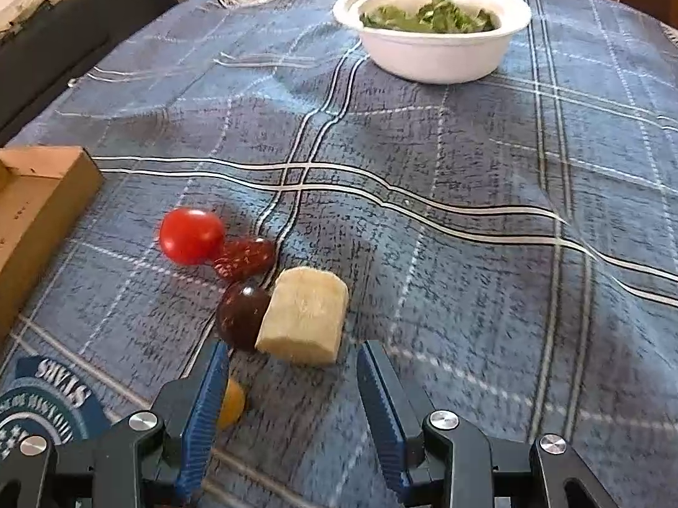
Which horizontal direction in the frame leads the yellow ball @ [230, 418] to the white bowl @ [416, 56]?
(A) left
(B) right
B

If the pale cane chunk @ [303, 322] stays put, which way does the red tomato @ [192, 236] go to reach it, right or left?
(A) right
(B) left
A

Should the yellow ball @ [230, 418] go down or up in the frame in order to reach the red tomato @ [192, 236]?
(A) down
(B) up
B

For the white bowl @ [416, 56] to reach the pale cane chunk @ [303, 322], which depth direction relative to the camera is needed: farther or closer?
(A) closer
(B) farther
A

